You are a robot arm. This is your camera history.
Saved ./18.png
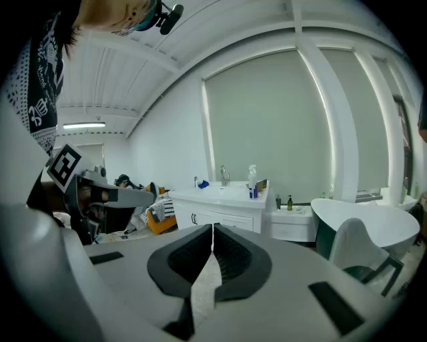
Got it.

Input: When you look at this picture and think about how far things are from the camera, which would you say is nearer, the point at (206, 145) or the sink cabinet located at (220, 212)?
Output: The sink cabinet located at (220, 212).
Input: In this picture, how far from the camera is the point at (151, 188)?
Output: Approximately 1785 mm.
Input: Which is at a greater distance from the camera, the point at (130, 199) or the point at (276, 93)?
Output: The point at (276, 93).
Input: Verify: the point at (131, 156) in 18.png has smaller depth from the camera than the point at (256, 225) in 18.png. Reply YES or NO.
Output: NO.
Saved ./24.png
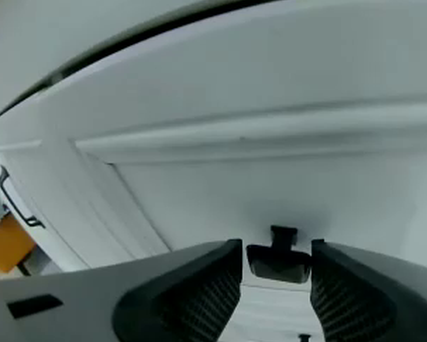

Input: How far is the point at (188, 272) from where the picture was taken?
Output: Approximately 82 mm.
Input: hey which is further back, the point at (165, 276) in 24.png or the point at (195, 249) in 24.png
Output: The point at (195, 249) in 24.png.
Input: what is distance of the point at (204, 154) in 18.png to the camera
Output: Approximately 1386 mm.
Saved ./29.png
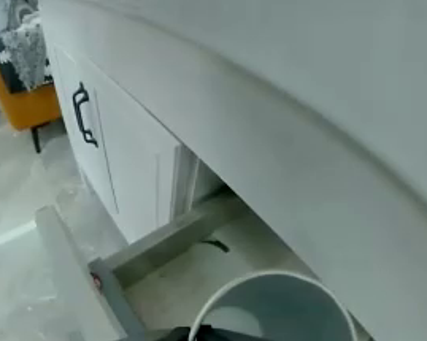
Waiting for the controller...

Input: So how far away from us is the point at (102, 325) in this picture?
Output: Approximately 102 mm.
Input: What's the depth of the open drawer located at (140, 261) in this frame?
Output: Approximately 213 mm.
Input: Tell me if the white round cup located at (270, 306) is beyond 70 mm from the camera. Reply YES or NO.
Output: YES.
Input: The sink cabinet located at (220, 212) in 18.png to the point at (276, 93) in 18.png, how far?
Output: Approximately 1494 mm.
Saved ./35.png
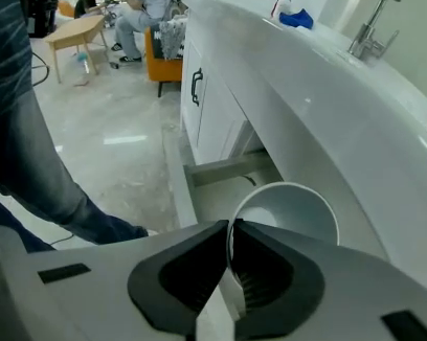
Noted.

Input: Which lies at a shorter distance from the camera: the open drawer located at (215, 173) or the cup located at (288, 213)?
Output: The cup.
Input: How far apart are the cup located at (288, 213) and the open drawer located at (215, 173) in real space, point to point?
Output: Approximately 186 mm.
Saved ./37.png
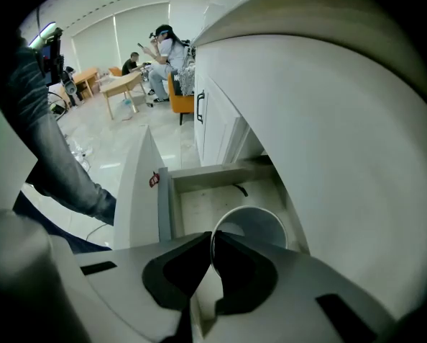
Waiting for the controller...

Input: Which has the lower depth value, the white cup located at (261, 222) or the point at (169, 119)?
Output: The white cup located at (261, 222).
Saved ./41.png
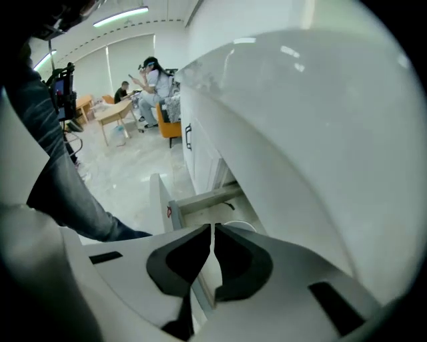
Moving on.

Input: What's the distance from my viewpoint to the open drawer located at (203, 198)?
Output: Approximately 213 mm.
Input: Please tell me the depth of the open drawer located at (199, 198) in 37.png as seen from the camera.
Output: Approximately 198 mm.
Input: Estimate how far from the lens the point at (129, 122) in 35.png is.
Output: Approximately 991 mm.
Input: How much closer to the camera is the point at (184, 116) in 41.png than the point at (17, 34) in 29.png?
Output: 207 mm.
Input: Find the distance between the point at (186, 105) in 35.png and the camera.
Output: Approximately 730 mm.
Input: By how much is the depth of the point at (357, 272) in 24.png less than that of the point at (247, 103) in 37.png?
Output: 41 mm.
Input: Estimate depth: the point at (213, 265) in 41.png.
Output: Approximately 175 mm.
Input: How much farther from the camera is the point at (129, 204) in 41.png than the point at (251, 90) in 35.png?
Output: 484 mm.
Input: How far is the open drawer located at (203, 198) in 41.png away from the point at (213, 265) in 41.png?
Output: Approximately 156 mm.
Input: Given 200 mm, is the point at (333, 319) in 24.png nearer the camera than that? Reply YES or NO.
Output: YES.
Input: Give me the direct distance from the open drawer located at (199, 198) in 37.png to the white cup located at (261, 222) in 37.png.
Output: Approximately 119 mm.
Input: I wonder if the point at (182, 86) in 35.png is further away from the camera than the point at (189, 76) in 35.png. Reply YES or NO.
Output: YES.
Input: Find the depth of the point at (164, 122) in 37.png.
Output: Approximately 1124 mm.
